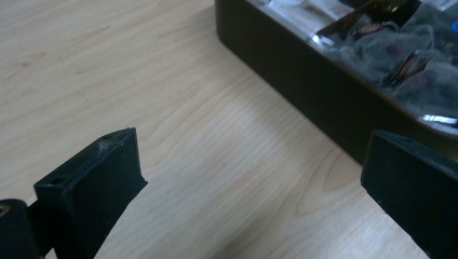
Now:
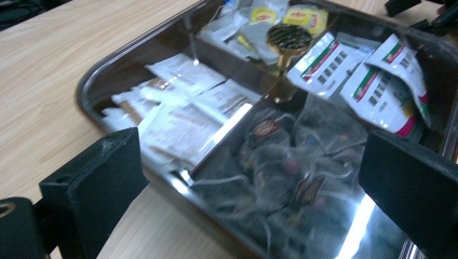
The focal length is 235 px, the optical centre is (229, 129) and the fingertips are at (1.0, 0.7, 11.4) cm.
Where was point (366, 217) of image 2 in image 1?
out of view
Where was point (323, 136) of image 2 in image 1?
[433, 33]
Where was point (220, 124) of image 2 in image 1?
[330, 18]
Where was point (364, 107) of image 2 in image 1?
out of view
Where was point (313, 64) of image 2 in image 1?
out of view
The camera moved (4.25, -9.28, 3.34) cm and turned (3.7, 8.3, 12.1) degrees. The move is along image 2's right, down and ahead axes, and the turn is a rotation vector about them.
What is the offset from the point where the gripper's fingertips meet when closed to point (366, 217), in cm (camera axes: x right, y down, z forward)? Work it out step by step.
In image 1: out of view, so can't triangulate
Depth by eye: about 13.0 cm
Right of the camera = (x - centre x) * depth / focal length = (366 - 229) * 13.0 / 235 = 7.6 cm
Down from the camera = (y - centre y) * depth / focal length = (217 - 129) * 13.0 / 235 = 4.9 cm
From the fingertips = (right, down, depth) - fingertips = (7.6, 4.9, 13.0) - (1.0, 0.7, 11.4) = (6.6, 4.2, 1.6) cm
Between the fingers? no
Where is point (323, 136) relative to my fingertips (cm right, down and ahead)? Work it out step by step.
In image 1: (433, 33)
Lens distortion: small
With the camera's turn undone = (433, 33) rotated by (-3.7, -8.3, -12.1) degrees = (356, 26)
Shift in y = 26 - 136 = -110 px
Pixels from centre = 26 - 129 = -103 px
Depth = (focal length * move down - pixels from centre * move ahead) / shift = (235 * (-9.28) - (-103) * 3.34) / (-110) = (-2180.8 - (-344.02)) / (-110) = -1836.78 / (-110) = 16.7 cm
Right of the camera = (x - centre x) * depth / focal length = (323 - 229) * 16.7 / 235 = 6.7 cm
Down from the camera = (y - centre y) * depth / focal length = (136 - 129) * 16.7 / 235 = 0.5 cm
From the fingertips = (right, down, depth) - fingertips = (6.7, 0.5, 16.7) - (1.0, 0.7, 11.4) = (5.7, -0.2, 5.3) cm
Between the fingers? no
